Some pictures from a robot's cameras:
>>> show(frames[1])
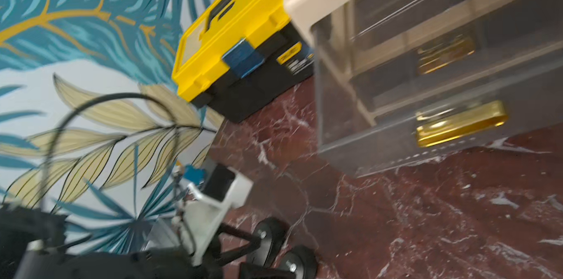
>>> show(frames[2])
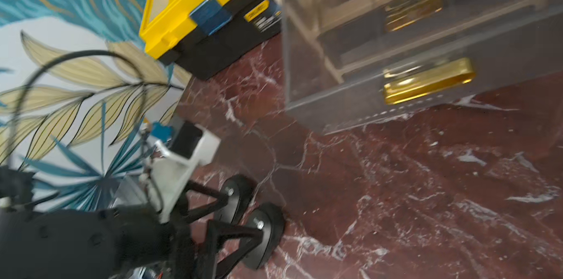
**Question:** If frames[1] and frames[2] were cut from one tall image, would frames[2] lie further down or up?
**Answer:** Down.

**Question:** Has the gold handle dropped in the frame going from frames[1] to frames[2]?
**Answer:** No.

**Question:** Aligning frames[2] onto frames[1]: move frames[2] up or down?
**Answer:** Down.

